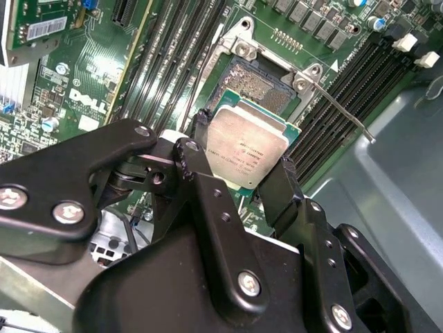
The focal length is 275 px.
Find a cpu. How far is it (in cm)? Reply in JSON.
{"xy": [250, 139], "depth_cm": 14.4}
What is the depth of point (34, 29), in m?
0.12
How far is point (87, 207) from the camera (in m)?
0.07
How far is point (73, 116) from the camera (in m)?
0.20
